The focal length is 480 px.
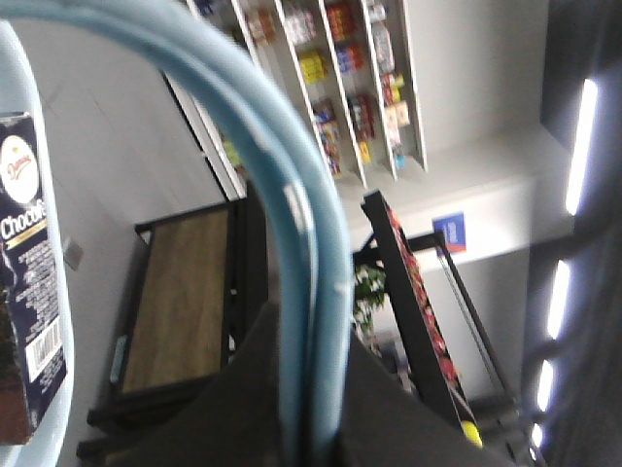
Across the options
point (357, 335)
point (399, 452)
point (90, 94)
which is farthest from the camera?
point (90, 94)

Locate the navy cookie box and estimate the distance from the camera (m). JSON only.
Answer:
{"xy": [24, 282], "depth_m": 0.237}

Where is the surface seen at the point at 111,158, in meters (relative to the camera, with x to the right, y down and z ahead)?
(-1.002, -0.288, 2.566)

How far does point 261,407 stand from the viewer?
0.078 meters

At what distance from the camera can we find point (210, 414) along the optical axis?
0.070 meters

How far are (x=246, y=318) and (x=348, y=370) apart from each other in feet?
6.026

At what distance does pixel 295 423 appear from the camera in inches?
2.88

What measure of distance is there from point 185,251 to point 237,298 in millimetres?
492

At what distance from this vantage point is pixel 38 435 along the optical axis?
0.249 metres

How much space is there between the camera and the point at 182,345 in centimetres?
195.3

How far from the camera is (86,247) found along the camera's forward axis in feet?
6.946

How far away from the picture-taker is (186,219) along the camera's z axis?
254.3cm

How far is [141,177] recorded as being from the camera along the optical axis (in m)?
2.866

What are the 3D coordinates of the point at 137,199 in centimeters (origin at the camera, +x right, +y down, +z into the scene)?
(-92.3, -7.0, 274.0)

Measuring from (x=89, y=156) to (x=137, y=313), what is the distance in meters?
0.816

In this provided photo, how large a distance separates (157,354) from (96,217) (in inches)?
29.08

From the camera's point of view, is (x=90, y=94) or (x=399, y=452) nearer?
(x=399, y=452)

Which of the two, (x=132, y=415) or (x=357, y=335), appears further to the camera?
(x=132, y=415)
